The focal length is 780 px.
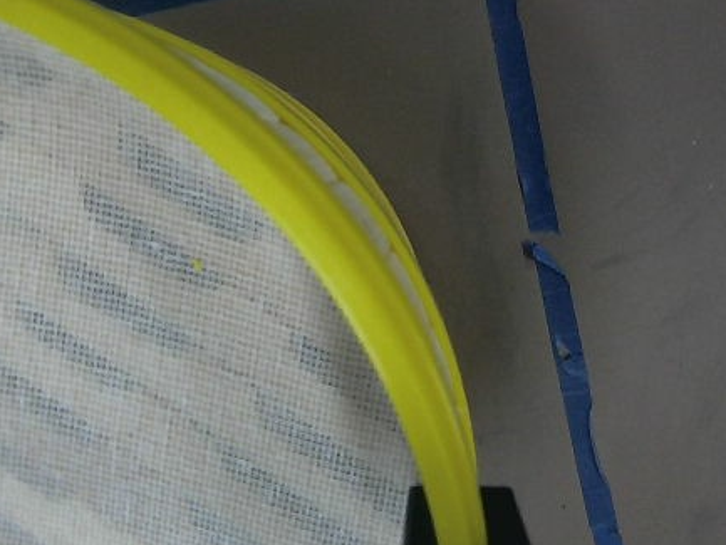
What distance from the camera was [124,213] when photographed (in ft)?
0.558

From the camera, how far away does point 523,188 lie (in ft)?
0.849

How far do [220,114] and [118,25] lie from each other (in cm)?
2.3

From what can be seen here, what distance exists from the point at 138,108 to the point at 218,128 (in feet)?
0.151

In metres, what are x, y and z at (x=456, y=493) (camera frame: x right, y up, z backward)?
(0.016, -0.037, -0.129)

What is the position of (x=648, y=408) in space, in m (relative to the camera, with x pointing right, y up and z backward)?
(0.100, -0.048, -0.270)

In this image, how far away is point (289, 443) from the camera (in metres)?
0.176

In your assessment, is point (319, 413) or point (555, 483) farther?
point (555, 483)

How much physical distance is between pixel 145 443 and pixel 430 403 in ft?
0.262

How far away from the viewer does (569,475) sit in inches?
10.79

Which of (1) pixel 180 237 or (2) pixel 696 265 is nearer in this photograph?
(1) pixel 180 237

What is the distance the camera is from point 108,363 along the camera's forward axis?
17.7 centimetres

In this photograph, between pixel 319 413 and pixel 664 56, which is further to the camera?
pixel 664 56

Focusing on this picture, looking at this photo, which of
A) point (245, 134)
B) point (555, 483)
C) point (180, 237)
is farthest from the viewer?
point (555, 483)

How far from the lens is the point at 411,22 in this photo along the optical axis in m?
0.251

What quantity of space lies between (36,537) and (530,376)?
0.160 metres

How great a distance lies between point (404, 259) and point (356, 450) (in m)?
0.051

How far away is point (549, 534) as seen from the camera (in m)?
0.278

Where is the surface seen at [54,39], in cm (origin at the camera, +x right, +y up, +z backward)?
(-4.9, 3.7, -12.6)

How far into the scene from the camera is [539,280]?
0.865ft

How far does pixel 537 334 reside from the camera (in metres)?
0.266

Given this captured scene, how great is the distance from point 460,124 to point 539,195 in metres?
0.036

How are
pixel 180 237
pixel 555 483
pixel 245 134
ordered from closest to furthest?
pixel 245 134, pixel 180 237, pixel 555 483
